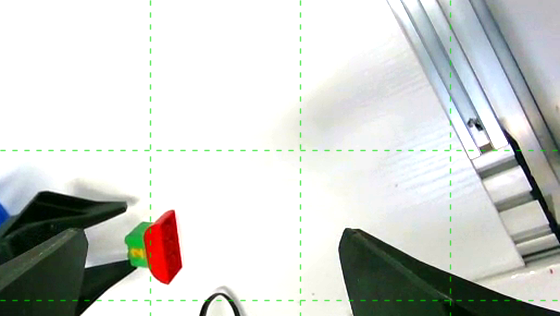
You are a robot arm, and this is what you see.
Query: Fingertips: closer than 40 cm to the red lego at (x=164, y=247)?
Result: Yes.
